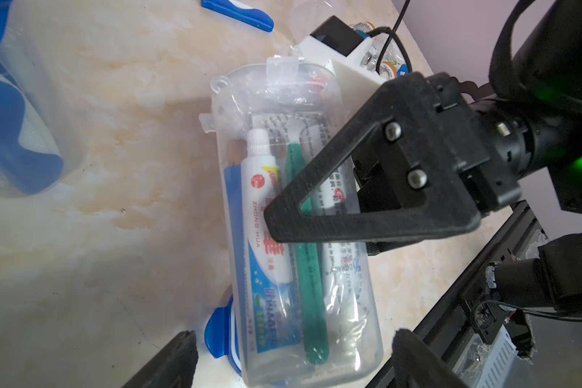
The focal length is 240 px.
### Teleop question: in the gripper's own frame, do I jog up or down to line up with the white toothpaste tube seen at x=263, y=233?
up

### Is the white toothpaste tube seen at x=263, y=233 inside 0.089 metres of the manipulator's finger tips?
yes

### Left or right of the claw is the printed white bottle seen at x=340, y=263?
right

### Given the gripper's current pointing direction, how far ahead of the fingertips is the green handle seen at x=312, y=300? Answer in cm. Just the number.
1.2

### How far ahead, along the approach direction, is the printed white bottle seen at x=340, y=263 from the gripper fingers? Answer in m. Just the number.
0.021

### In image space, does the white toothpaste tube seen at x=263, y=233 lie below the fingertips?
no

